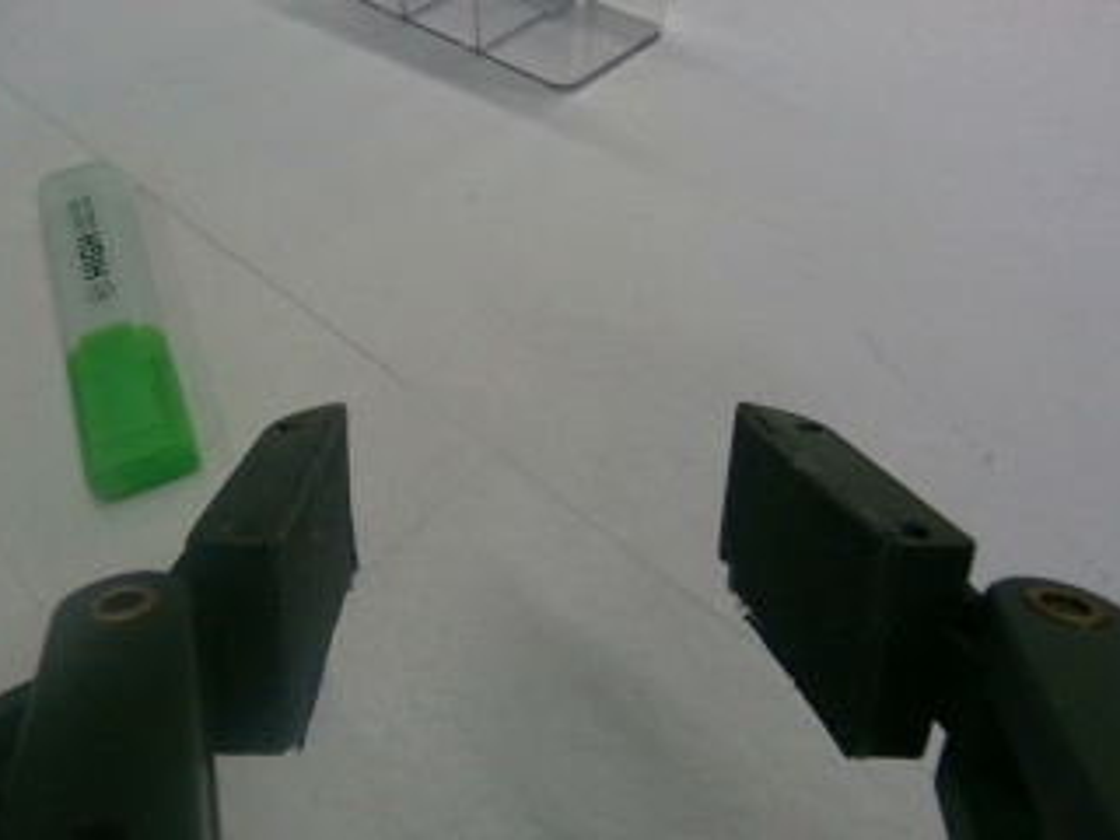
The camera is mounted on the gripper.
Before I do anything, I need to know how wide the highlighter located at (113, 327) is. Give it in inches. Best guess: 1.0 in.
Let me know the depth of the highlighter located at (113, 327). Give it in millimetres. Approximately 186 mm.
